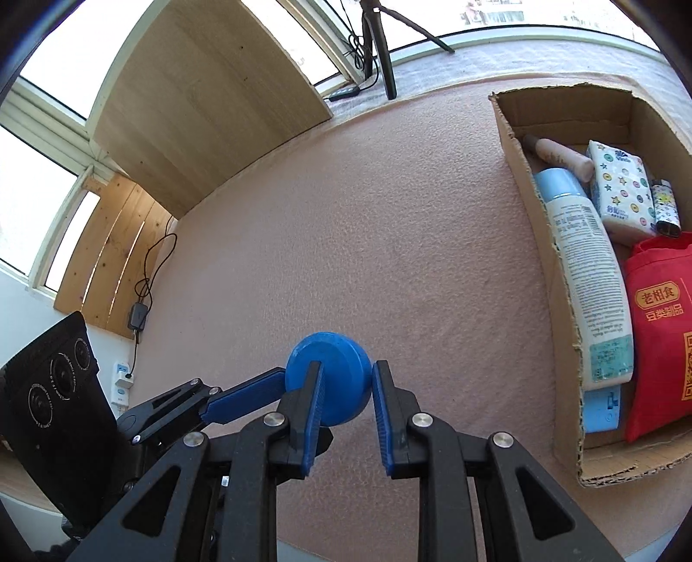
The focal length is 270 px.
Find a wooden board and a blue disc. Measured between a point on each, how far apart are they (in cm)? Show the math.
Wooden board: at (207, 92), depth ≈ 32.9 cm
Blue disc: at (347, 367), depth ≈ 12.3 cm
Offset across the image ≈ 48.7 cm
Depth offset = 32.9 - 12.3 = 20.6 cm
Total distance = sqrt(offset across the image^2 + depth offset^2) = sqrt(48.7^2 + 20.6^2) = 52.9 cm
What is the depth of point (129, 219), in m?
0.578
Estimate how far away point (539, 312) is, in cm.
14.3
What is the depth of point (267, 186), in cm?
38.9
